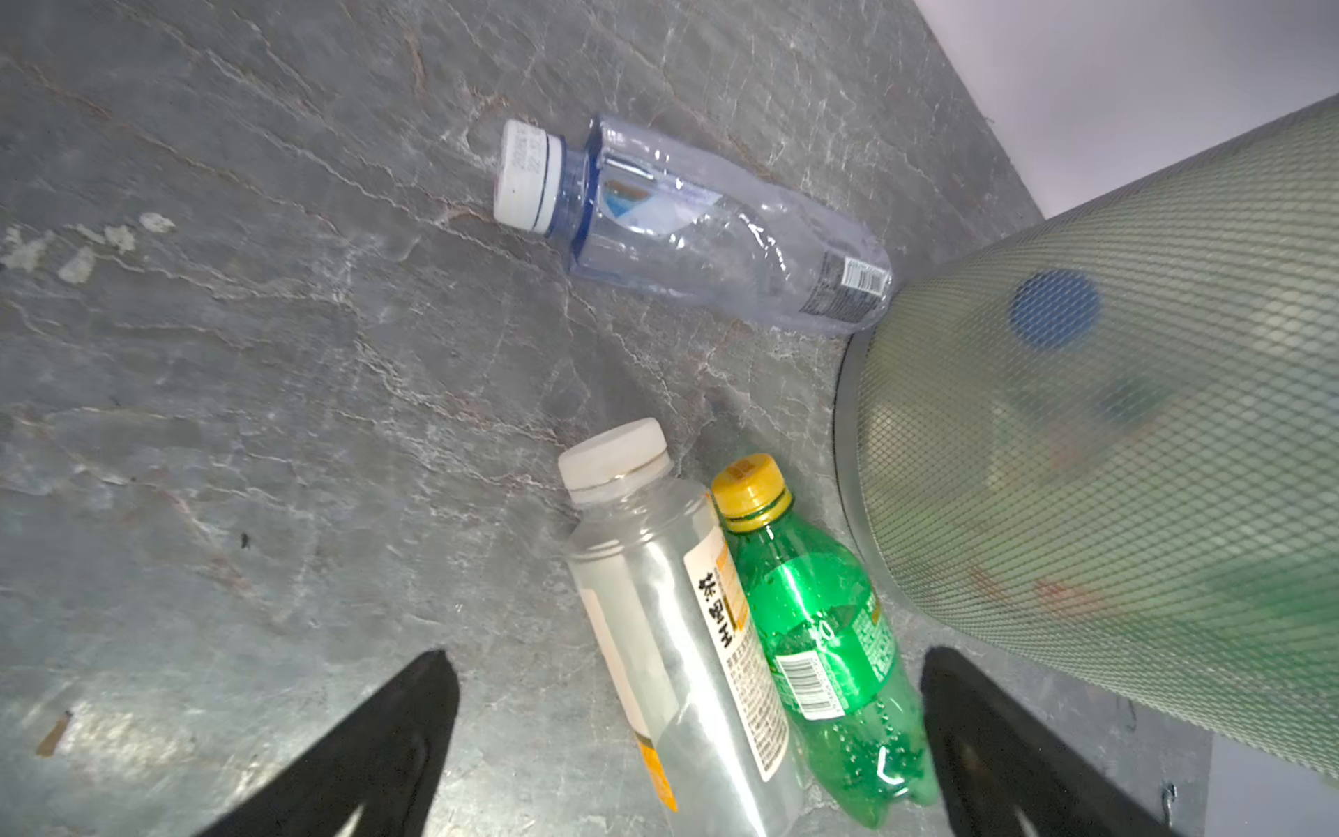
The photo shows the green bottle, relative to the white cap located at (532, 149), on the right.
The way the green bottle must go, vertically in the frame, to land at the white cap located at (532, 149) is up.
